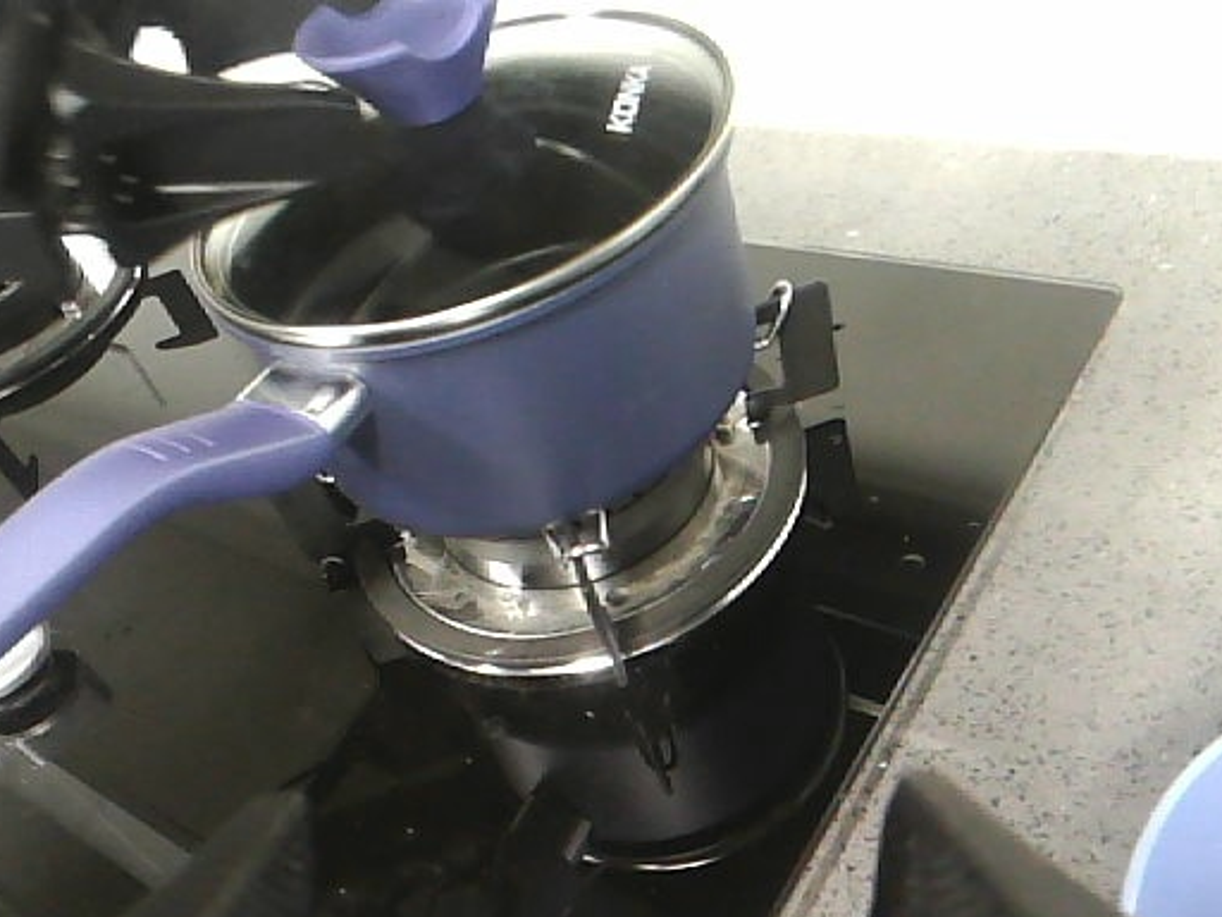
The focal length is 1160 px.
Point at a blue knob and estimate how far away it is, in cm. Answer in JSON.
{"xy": [411, 53], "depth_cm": 29.7}
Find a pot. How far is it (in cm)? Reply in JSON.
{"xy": [533, 304], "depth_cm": 29.1}
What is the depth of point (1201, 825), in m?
0.254
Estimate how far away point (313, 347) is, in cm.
30.3
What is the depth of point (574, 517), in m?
0.357
